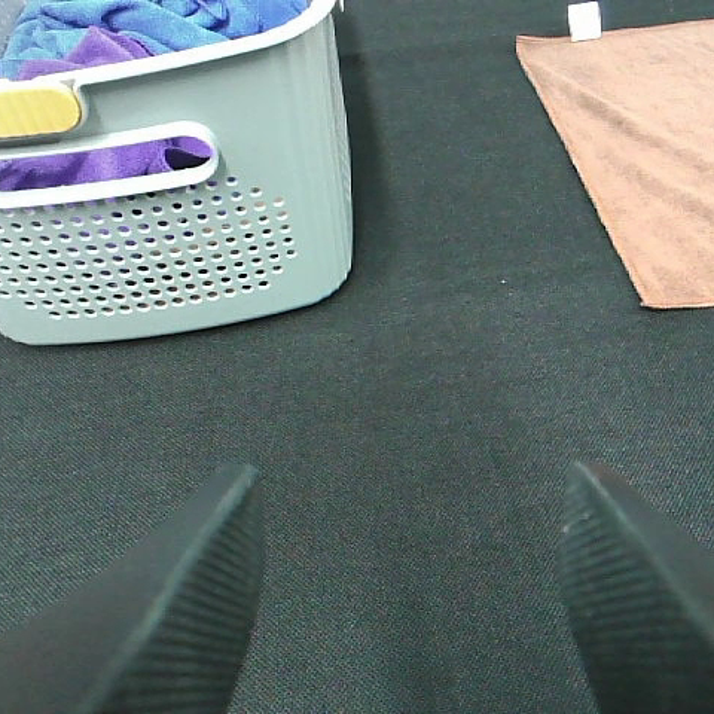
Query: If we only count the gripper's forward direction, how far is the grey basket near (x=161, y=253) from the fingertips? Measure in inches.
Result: around 11.5 inches
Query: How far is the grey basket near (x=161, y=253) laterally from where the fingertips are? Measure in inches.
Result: left by 5.2 inches
